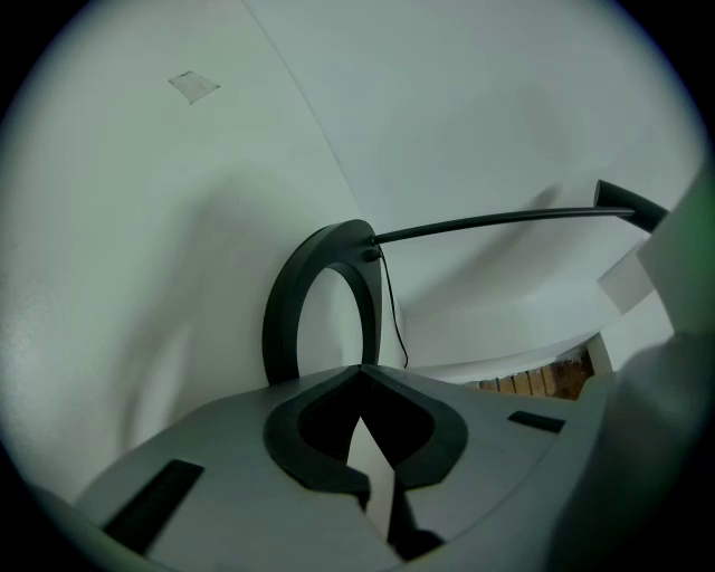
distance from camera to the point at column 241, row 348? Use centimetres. The point at column 241, row 348 sits about 6.1 centimetres away.
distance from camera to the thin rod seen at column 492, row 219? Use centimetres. The thin rod seen at column 492, row 219 sits about 13.1 centimetres away.
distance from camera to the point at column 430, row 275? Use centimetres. The point at column 430, row 275 sits about 33.0 centimetres away.
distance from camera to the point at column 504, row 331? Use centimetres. The point at column 504, row 331 sits about 32.6 centimetres away.
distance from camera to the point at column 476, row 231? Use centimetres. The point at column 476, row 231 sits about 24.0 centimetres away.
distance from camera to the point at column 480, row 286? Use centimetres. The point at column 480, row 286 sits about 33.5 centimetres away.
